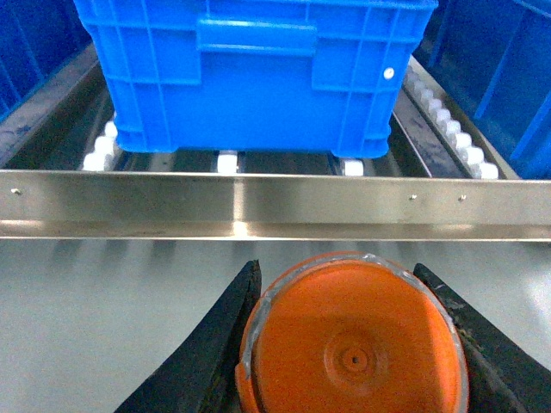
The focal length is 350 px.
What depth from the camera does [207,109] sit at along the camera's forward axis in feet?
1.14

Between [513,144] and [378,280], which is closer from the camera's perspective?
[378,280]

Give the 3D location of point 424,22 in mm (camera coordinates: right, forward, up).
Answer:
(125, 297, 167)

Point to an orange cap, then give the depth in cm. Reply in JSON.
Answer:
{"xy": [353, 345], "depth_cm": 6.5}

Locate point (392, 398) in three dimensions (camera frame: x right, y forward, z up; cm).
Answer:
(2.0, 6.1, -3.3)

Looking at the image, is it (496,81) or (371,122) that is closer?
(371,122)

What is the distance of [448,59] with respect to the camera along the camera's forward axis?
580 mm

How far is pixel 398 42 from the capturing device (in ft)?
1.00

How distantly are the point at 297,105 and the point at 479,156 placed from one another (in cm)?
25.4

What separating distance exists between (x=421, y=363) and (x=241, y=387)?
34mm

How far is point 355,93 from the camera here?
13.48 inches

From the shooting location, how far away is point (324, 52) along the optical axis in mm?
307

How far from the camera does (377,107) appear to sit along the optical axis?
0.35 metres

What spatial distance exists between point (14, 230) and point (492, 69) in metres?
0.60

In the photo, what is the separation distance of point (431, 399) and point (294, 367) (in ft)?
0.08

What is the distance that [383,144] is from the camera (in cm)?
38.8

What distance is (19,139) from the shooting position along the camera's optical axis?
38.6 cm

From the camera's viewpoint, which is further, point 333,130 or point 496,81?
point 496,81
